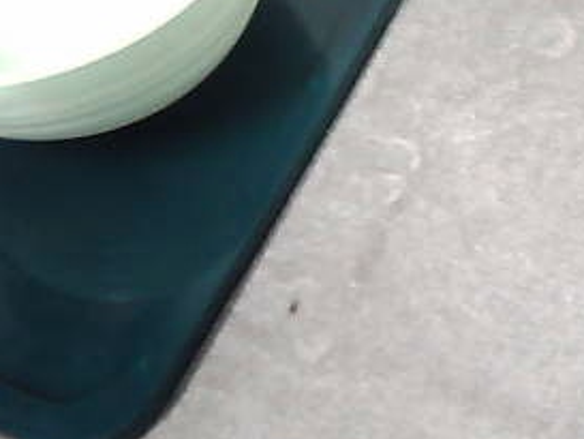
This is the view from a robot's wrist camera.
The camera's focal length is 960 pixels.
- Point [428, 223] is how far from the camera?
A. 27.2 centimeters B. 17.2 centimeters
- A
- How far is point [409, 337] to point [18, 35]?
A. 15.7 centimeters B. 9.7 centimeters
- A
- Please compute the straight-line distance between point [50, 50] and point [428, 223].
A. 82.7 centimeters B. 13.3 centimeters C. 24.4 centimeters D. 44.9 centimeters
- B
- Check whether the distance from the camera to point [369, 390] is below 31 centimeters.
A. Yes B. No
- A
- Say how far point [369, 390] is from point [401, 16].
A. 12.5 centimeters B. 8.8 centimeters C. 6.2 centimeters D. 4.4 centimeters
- A
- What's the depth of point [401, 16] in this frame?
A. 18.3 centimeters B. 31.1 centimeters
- B
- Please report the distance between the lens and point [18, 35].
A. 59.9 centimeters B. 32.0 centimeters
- B
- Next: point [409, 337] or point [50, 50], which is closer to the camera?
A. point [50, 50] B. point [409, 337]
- B
